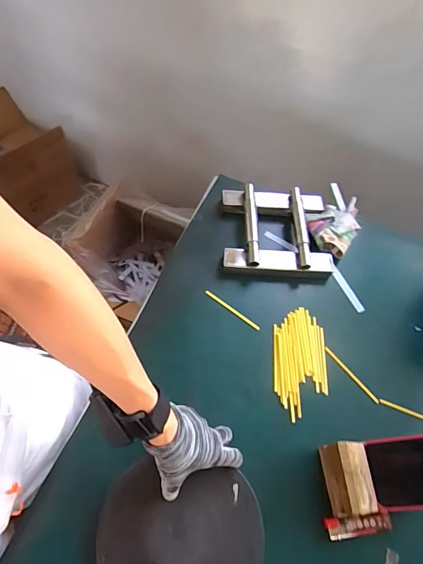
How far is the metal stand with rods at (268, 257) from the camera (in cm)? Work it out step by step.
Edge pixels: (222, 259), (333, 260)
Physical size ≈ 20.7 cm
Size in the image = √((333 - 222)² + (260 - 259)²) = 111 px
Focal length ≈ 360 px
Distance = focal length · physical size / size in the image = 360 · 20.7 / 111 = 67.1 cm
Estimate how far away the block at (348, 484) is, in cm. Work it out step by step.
Edge pixels: (339, 441), (357, 516)
Physical size ≈ 10.1 cm
Size in the image = √((357 - 339)² + (516 - 441)²) = 77 px
Distance = focal length · physical size / size in the image = 360 · 10.1 / 77 = 47.2 cm
